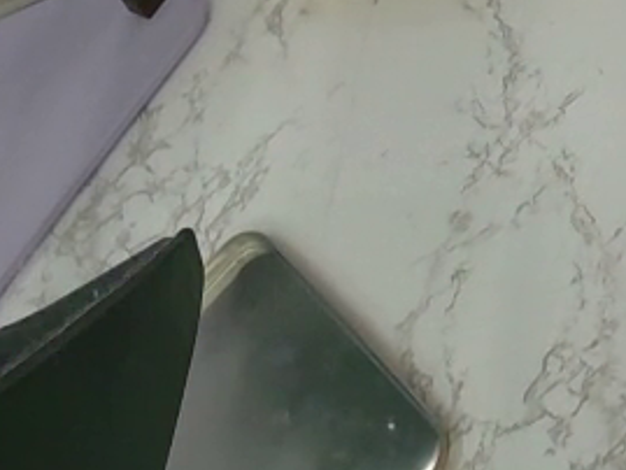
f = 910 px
Would you say the surface at x=82, y=122 or the surface at x=22, y=436 is farther from the camera?
the surface at x=82, y=122
Depth of the surface at x=247, y=303 from the viewer?
approx. 0.521 m
Using depth, how far is the surface at x=82, y=122 from the surface at x=345, y=224?
approx. 0.233 m
Please estimate how far the surface at x=247, y=303 lies from the surface at x=513, y=96.
approx. 0.187 m
Where along the depth axis is the surface at x=345, y=224, counting from the camera?
approx. 0.512 m
What is the depth value of the surface at x=513, y=96?
approx. 0.492 m
Based on this photo, what's the distance between the surface at x=22, y=436 and the surface at x=233, y=57?
approx. 0.531 m
